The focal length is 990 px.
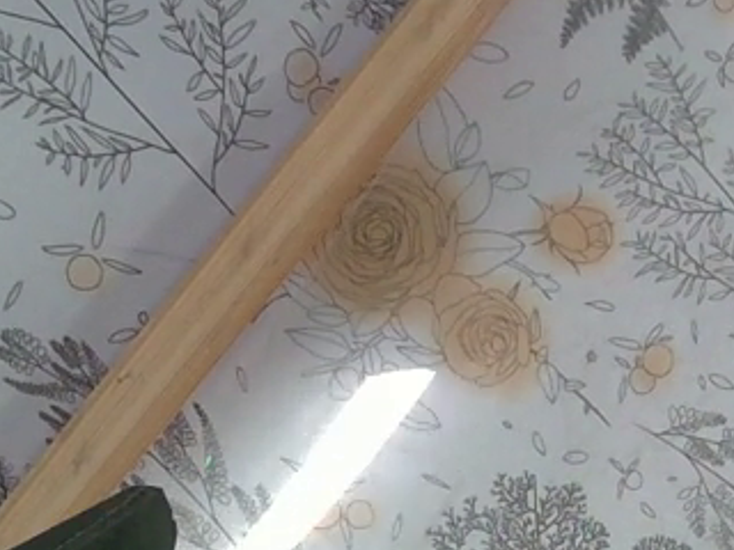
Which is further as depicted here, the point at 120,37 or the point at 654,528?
the point at 654,528

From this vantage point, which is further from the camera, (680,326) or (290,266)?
(680,326)

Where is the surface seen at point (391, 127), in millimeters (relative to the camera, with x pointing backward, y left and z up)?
(-255, -7, 37)

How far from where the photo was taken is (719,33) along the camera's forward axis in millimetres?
278

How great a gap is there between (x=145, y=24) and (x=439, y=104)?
77 mm

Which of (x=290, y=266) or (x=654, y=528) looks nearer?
(x=290, y=266)

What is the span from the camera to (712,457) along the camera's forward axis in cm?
28.5

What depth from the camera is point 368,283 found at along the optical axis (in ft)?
0.890

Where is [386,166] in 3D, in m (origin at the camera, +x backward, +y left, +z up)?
(-0.270, -0.006, 0.029)

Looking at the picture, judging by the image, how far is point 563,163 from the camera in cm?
27.5

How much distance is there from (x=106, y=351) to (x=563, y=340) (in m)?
0.124

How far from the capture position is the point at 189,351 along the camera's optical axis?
24.7 centimetres

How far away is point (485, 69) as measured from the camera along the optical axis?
27.2 centimetres

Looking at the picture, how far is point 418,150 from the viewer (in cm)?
27.1

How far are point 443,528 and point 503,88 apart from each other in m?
0.124

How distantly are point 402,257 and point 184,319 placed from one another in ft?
0.202

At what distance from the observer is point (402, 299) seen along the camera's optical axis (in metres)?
0.273

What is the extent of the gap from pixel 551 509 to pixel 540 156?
10.2 centimetres

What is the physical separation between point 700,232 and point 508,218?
0.058 meters

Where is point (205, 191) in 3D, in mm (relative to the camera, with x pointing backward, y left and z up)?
(-266, 41, 21)

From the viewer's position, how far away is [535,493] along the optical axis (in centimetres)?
28.0
